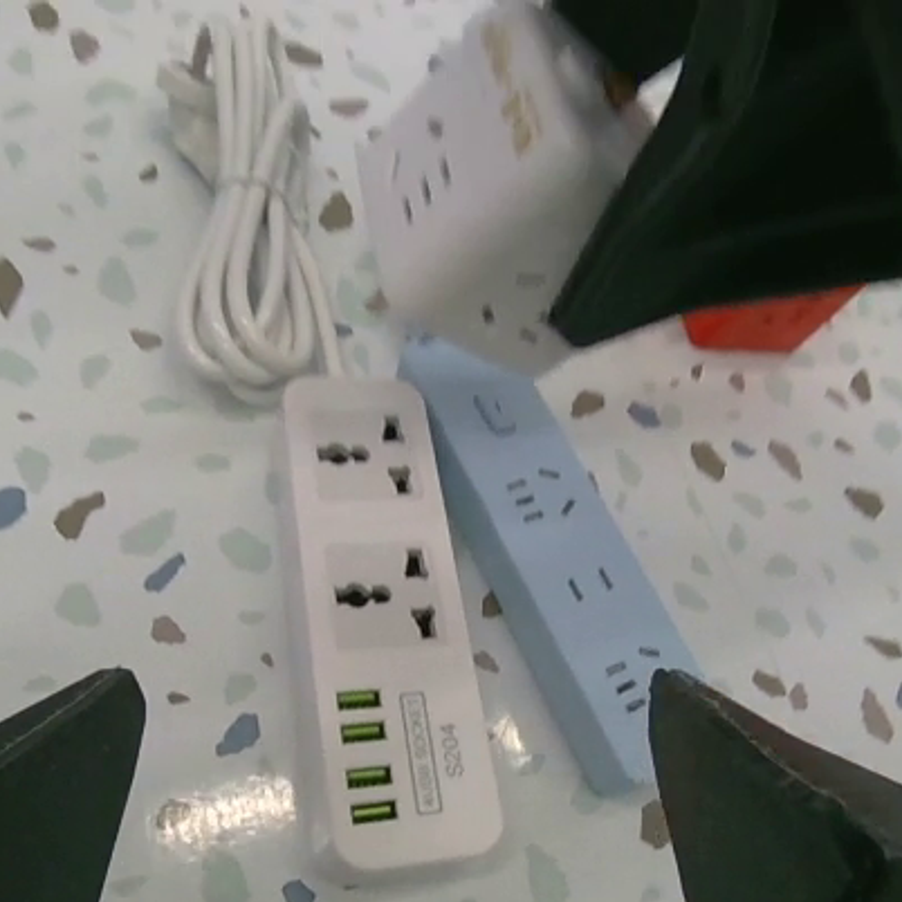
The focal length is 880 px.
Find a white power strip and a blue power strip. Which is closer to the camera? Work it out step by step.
White power strip: pixel (494, 173), depth ≈ 18.0 cm
Blue power strip: pixel (593, 629), depth ≈ 28.4 cm
Comparison: 18.0 < 28.4
Closer to the camera: white power strip
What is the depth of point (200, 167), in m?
0.356
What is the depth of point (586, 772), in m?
0.286
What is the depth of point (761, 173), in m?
0.161
